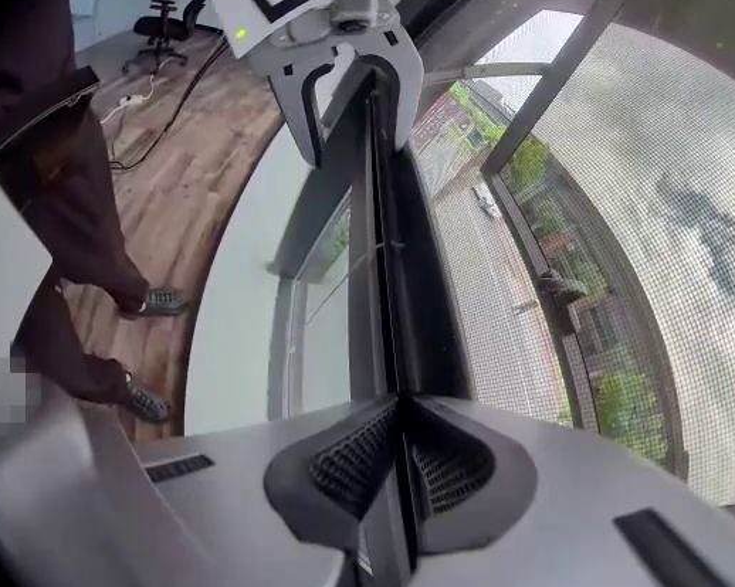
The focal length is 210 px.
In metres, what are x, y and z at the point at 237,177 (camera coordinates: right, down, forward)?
(-0.810, -0.690, 1.142)

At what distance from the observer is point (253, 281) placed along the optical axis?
928mm

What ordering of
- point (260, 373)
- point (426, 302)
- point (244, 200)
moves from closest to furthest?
point (426, 302) < point (260, 373) < point (244, 200)

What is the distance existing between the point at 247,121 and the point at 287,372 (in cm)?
188.4

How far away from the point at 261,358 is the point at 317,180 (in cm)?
69.0

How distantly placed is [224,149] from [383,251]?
1.703m

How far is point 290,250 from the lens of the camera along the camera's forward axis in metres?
0.832

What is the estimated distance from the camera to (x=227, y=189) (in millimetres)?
1086

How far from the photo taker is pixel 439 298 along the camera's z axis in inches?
4.90

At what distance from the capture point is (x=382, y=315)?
5.51 inches

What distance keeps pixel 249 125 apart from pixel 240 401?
1877 millimetres

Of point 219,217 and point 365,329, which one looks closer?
point 365,329

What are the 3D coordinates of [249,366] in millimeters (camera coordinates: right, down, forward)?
(-473, 286, 793)

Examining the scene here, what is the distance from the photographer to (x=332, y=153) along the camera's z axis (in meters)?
0.479

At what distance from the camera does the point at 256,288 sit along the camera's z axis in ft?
3.021

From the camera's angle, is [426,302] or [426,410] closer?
[426,410]

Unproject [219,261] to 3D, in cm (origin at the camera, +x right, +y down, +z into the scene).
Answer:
(-67.1, -13.9, 88.7)

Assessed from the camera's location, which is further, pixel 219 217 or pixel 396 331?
pixel 219 217

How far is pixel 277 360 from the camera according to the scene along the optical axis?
845 millimetres

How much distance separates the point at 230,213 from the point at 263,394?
92.1 centimetres

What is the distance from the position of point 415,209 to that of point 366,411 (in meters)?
0.136

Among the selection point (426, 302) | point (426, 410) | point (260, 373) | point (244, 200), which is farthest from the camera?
point (244, 200)

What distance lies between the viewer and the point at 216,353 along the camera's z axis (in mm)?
759
